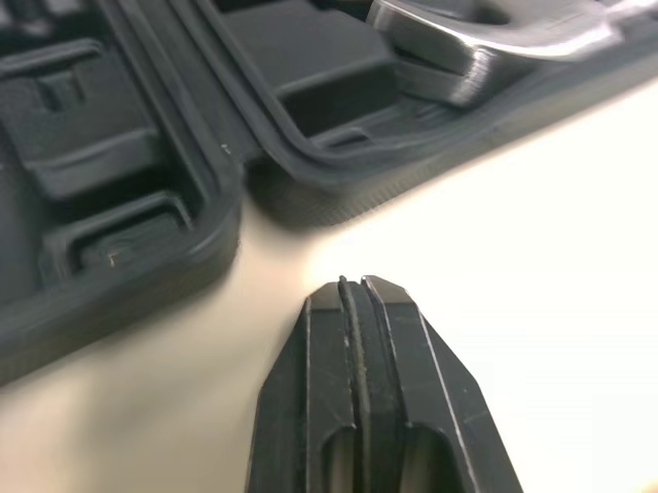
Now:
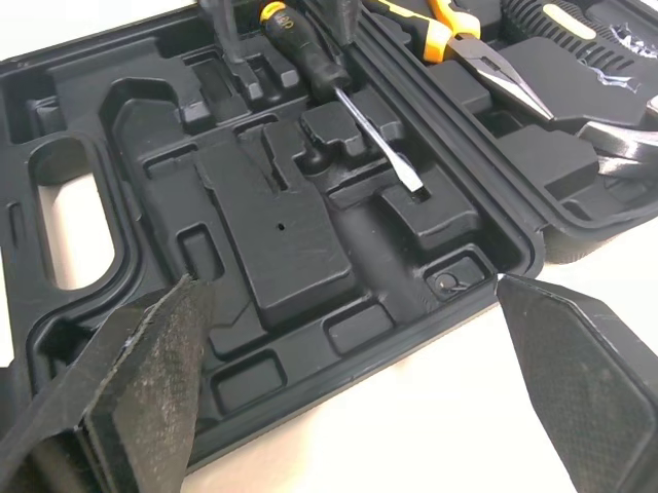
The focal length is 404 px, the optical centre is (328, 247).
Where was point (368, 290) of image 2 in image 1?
out of view
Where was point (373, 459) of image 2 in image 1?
out of view
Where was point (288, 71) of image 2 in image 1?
out of view
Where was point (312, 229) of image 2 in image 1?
out of view
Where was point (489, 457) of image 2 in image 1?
out of view
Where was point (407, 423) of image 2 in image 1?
out of view
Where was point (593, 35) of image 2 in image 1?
out of view
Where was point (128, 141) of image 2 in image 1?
out of view
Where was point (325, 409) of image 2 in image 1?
out of view
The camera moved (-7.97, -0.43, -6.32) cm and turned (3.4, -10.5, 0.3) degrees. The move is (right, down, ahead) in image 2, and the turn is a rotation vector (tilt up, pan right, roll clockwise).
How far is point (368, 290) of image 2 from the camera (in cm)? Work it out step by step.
Same point in image 1: out of view, so can't triangulate
Depth ≈ 16.1 cm
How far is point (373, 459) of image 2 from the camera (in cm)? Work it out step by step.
Same point in image 1: out of view, so can't triangulate
Depth ≈ 13.9 cm
